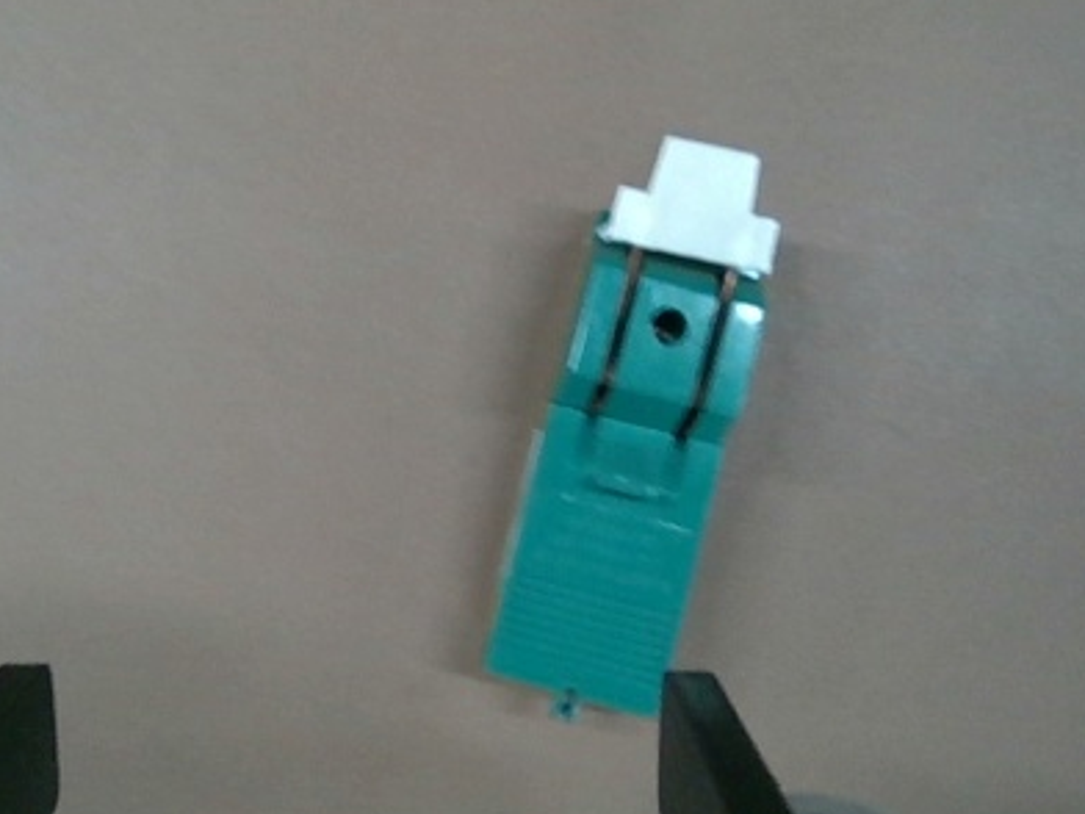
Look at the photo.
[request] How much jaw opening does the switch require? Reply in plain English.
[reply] The true width of the switch is 4.4 cm.
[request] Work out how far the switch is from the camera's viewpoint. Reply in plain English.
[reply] Measured from the camera, the switch is 25.8 cm away.
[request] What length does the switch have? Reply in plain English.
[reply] Lengthwise, the switch comes in at around 14.1 cm.
